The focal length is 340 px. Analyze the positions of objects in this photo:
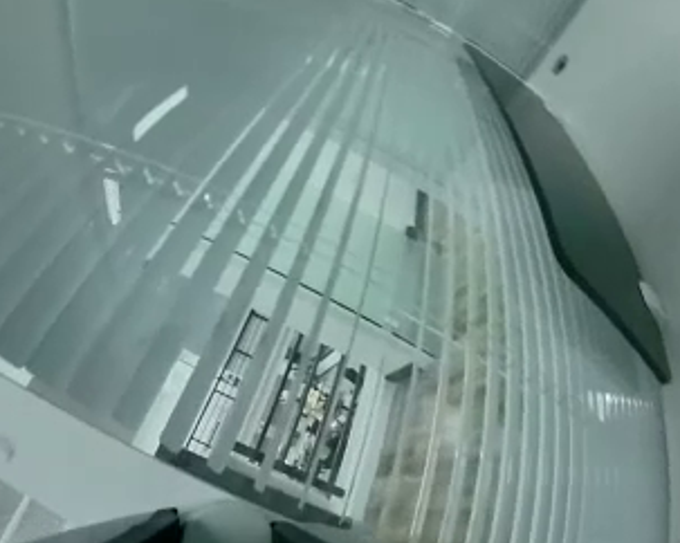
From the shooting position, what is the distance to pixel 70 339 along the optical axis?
0.370ft

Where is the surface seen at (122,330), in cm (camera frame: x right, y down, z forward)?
(-9.5, 2.3, 12.7)

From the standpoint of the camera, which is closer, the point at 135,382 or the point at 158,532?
the point at 158,532

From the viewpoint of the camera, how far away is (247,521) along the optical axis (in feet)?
0.268

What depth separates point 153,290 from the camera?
0.480ft

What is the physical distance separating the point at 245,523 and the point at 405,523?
9.0cm

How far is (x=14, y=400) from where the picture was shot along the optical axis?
7.5 centimetres

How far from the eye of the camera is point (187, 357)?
13.5 centimetres

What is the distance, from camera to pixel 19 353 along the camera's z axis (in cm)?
9.8

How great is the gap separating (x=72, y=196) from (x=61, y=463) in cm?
15.2

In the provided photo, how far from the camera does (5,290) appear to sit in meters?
0.110

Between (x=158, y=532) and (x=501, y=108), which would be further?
(x=501, y=108)

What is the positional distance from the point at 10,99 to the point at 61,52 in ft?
0.317

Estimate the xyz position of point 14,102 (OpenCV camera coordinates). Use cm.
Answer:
(-23.3, -15.3, 18.2)

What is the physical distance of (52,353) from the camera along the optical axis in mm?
106

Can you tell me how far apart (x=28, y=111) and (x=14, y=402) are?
9.20 inches

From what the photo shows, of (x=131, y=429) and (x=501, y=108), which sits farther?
(x=501, y=108)

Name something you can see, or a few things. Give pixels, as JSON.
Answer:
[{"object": "blinds", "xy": [373, 236]}]
